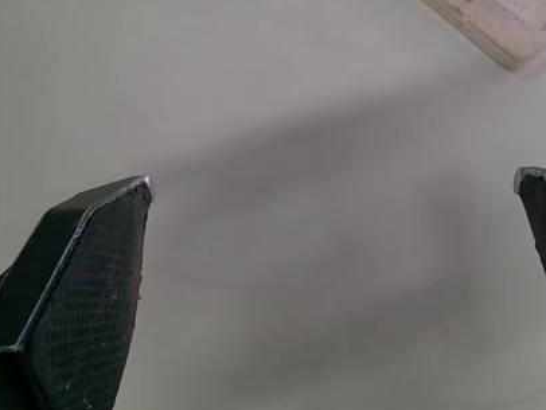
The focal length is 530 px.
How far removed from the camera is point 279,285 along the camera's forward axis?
0.153 m

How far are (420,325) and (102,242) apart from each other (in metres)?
0.101

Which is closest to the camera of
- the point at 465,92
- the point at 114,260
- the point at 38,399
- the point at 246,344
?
the point at 38,399

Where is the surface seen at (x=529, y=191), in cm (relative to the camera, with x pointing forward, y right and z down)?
(9.9, 4.8, -0.3)

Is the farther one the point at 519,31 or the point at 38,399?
the point at 519,31

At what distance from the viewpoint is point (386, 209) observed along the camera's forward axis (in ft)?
0.541

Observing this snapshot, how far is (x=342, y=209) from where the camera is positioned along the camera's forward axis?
165 mm

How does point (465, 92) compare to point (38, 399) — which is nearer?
point (38, 399)

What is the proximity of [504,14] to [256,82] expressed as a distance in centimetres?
10.5

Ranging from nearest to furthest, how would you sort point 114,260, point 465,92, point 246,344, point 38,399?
point 38,399, point 114,260, point 246,344, point 465,92

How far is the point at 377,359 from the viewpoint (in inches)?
5.77

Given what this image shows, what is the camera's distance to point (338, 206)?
0.542 feet

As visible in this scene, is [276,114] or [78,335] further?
[276,114]

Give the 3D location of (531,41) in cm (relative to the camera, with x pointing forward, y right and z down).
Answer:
(19.8, 10.0, -6.3)

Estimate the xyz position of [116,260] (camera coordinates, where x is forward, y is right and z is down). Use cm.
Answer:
(8.4, -2.4, 0.8)

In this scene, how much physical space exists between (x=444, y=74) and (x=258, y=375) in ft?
0.403

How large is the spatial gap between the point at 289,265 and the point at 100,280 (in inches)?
3.35

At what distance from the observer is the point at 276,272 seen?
0.154 metres

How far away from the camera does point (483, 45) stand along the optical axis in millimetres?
196

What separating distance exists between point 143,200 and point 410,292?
87mm

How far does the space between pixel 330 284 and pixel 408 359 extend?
0.029m

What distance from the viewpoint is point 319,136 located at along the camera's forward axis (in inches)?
6.90

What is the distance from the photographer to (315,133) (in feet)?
0.575
